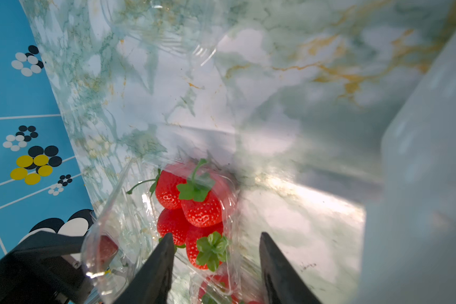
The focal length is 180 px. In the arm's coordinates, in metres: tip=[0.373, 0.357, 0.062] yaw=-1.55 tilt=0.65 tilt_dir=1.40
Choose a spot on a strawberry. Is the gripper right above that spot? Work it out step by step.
Strawberry: at (206, 241)
Going straight down, the gripper lands at: (252, 196)
Error right in the picture ≈ -0.022 m
Error up in the picture ≈ -0.033 m
Picture right, in the arm's axes = (cos(yaw), sin(yaw)) = (cos(-1.55), sin(-1.55)) = (0.021, -1.000)
Picture up, in the arm's axes = (-sin(yaw), cos(yaw)) = (1.000, 0.021)
Move = error right · picture right + error up · picture up = -0.022 · (0.021, -1.000) + (-0.033) · (1.000, 0.021) = (-0.033, 0.021) m
New position = tip + move = (0.373, 0.357) + (-0.033, 0.021) = (0.340, 0.378) m
Length of the move = √((-0.033)² + 0.021²) = 0.039 m
Lined up (within 0.02 m)? 0.039 ≥ 0.02, so no
